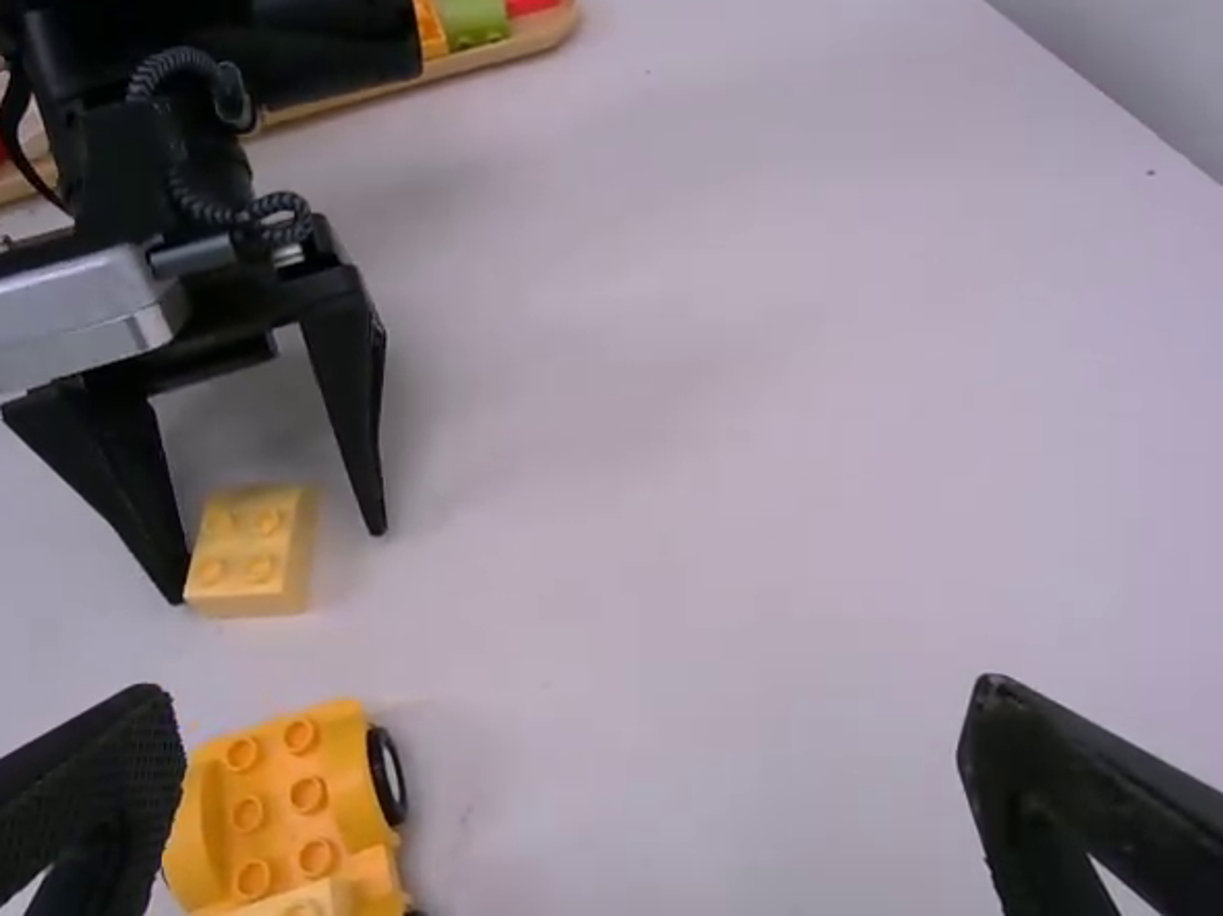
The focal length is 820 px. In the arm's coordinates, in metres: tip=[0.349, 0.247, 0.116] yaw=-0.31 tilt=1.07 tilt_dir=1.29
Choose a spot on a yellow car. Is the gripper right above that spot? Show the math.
Yellow car: pixel (295, 803)
Going straight down, the gripper lands at: (602, 879)
Offset right in the picture ≈ -0.080 m
Offset up in the picture ≈ 0.016 m
Picture right, in the arm's axes = (cos(yaw), sin(yaw)) = (cos(-0.31), sin(-0.31)) = (0.952, -0.305)
Picture up, in the arm's axes = (-sin(yaw), cos(yaw)) = (0.305, 0.952)
Move = offset right × picture right + offset up × picture up = -0.080 × (0.952, -0.305) + 0.016 × (0.305, 0.952) = (-0.071, 0.040) m
Target = tip + move = (0.349, 0.247) + (-0.071, 0.040) = (0.278, 0.287) m
Distance to move = √((-0.071)² + 0.040²) = 0.081 m
Lined up (within 0.02 m)? 0.081 ≥ 0.02, so no
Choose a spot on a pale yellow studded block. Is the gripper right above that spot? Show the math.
Pale yellow studded block: pixel (258, 531)
Going straight down, the gripper lands at: (602, 879)
Offset right in the picture ≈ -0.107 m
Offset up in the picture ≈ 0.099 m
Picture right, in the arm's axes = (cos(yaw), sin(yaw)) = (cos(-0.31), sin(-0.31)) = (0.952, -0.305)
Picture up, in the arm's axes = (-sin(yaw), cos(yaw)) = (0.305, 0.952)
Move = offset right × picture right + offset up × picture up = -0.107 × (0.952, -0.305) + 0.099 × (0.305, 0.952) = (-0.072, 0.127) m
Target = tip + move = (0.349, 0.247) + (-0.072, 0.127) = (0.277, 0.374) m
Distance to move = √((-0.072)² + 0.127²) = 0.146 m
Lined up (within 0.02 m)? 0.146 ≥ 0.02, so no
